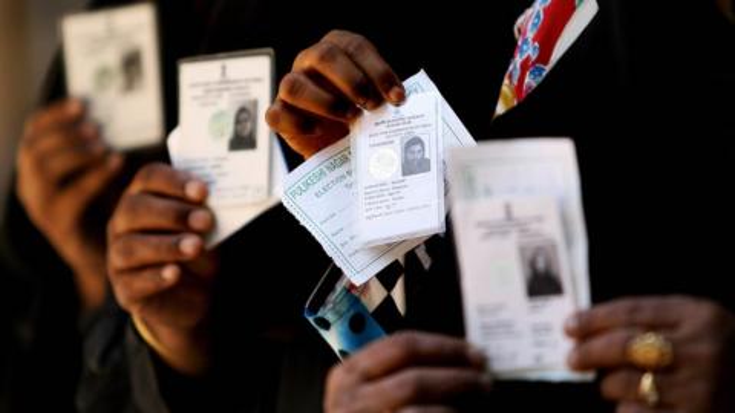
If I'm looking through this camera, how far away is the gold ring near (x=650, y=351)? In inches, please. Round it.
About 35 inches.
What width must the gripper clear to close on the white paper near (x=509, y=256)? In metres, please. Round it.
About 0.06 metres across.
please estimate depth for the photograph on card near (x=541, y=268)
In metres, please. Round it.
Roughly 0.91 metres.
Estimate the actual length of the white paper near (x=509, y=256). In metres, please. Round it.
Somewhere around 0.12 metres.
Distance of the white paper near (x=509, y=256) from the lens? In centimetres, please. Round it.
Roughly 92 centimetres from the viewpoint.
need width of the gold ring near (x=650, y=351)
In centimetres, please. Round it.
Around 2 centimetres, I'd say.
